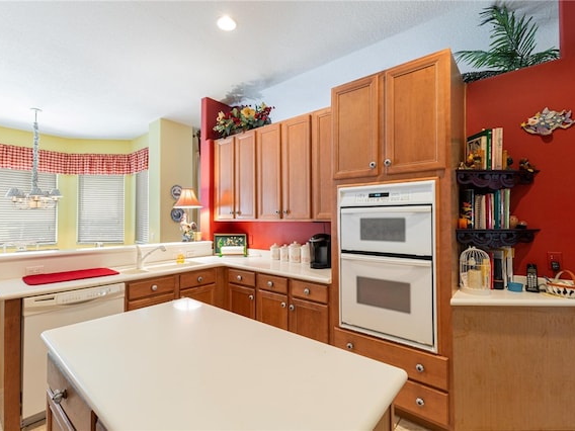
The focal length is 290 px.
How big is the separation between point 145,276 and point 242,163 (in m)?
1.55

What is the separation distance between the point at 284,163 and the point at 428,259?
1.63 m

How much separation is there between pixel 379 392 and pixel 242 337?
1.69 ft

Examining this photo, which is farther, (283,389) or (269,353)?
(269,353)

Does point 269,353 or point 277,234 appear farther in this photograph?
point 277,234

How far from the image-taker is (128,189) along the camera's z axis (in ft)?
17.8

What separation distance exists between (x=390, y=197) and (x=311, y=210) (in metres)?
0.90

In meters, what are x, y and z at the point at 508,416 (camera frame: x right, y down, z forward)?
(1.31, 1.19, 1.72)

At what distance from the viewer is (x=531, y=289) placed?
1809mm

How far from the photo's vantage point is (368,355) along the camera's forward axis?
6.66ft

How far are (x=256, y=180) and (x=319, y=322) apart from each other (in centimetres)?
160

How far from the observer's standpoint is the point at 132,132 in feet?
16.5

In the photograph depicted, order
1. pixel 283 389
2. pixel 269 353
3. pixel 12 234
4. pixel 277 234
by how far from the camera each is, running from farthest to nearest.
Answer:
pixel 12 234
pixel 277 234
pixel 269 353
pixel 283 389

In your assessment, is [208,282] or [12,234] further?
[12,234]

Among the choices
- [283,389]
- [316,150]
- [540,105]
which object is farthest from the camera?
[316,150]

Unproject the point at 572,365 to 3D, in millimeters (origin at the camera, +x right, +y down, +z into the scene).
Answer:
(1628, 858, 1661)

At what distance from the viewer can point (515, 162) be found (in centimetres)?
198

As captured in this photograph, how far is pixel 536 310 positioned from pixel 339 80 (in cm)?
262

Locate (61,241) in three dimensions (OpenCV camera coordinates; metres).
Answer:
(-4.04, 0.46, 5.17)

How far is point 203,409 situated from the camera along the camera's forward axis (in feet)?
2.19

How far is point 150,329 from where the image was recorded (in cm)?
114

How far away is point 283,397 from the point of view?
28.3 inches

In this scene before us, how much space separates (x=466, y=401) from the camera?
1739 millimetres
